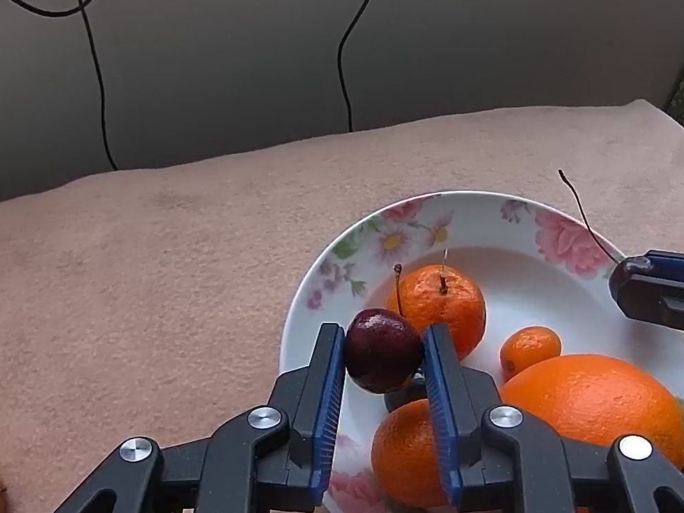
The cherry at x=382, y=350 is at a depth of 0.110 m.
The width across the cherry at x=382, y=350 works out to 0.022 m.
